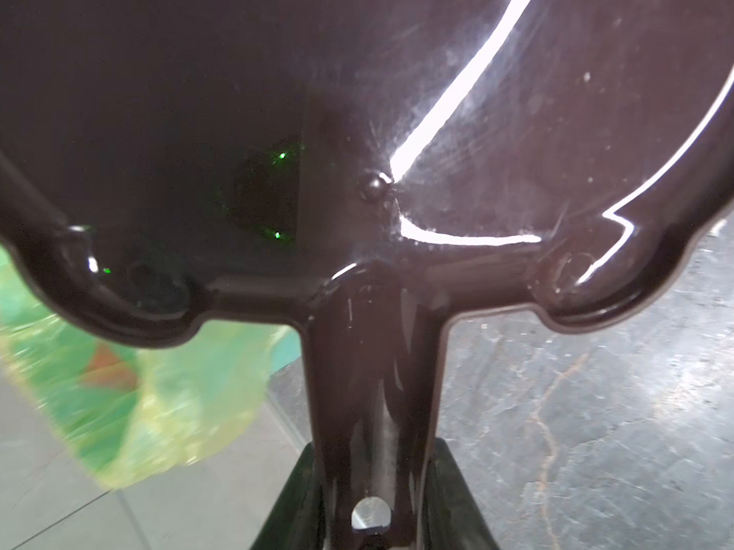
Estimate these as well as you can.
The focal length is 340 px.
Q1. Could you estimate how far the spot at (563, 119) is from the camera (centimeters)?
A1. Looks like 6.9 centimeters.

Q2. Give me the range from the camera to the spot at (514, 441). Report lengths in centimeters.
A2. 34.5 centimeters or so.

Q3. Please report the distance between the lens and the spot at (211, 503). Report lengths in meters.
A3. The spot at (211, 503) sits about 0.460 meters away.

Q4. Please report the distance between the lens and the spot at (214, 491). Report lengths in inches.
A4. 18.6 inches.

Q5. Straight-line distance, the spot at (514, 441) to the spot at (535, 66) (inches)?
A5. Somewhere around 14.2 inches.

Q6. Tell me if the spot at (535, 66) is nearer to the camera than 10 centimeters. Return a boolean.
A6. true

